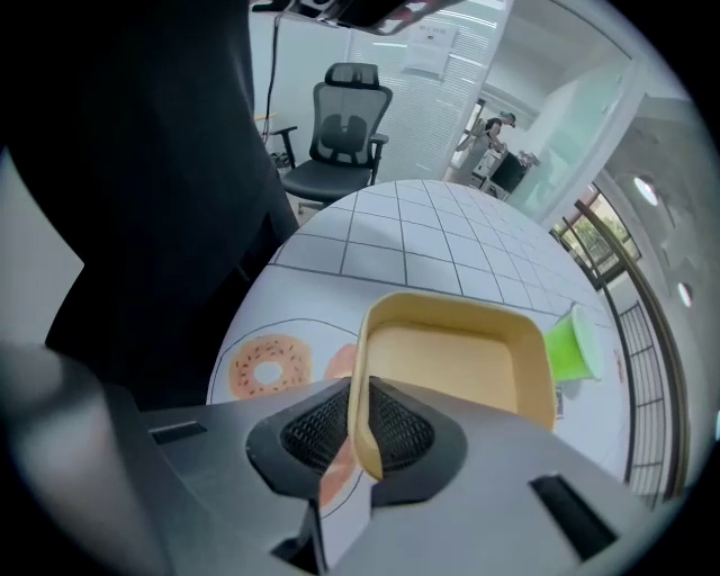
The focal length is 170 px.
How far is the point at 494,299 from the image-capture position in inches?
6.91

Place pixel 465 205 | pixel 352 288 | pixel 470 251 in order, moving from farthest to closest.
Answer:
pixel 465 205, pixel 470 251, pixel 352 288

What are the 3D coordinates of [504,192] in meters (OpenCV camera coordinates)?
(2.067, -1.489, 1.778)

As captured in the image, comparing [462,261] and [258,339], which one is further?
[462,261]

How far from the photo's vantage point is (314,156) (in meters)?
1.008

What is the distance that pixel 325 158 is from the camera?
1010 mm

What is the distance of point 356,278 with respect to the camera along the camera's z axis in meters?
0.165

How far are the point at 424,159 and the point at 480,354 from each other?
1634 millimetres

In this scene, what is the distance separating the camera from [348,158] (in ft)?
3.245

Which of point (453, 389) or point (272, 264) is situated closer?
point (453, 389)

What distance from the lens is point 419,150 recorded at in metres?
1.114

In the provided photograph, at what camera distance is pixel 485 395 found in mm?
126

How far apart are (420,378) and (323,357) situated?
0.081m

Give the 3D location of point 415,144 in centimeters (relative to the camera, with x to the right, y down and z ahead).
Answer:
(45.1, -125.9, 109.2)

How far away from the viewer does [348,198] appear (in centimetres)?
24.3

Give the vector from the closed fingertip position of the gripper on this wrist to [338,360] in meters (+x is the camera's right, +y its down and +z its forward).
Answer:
(-0.011, -0.003, 0.019)

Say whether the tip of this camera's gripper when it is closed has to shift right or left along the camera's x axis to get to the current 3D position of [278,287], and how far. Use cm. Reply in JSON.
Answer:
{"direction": "left", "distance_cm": 7.0}

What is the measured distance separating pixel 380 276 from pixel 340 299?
0.163ft

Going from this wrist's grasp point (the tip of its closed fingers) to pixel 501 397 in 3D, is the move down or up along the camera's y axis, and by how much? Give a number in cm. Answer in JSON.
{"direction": "down", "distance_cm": 4.8}

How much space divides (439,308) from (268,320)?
0.470 ft

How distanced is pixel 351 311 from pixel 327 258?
0.065 m

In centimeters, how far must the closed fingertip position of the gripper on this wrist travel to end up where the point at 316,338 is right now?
4.3

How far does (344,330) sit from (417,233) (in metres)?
0.169

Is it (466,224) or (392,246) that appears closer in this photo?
(392,246)

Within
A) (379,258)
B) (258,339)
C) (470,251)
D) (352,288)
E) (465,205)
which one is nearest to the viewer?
(258,339)

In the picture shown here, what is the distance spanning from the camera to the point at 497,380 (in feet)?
0.424

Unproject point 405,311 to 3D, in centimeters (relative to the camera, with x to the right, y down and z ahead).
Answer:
(3.6, 1.2, 13.5)
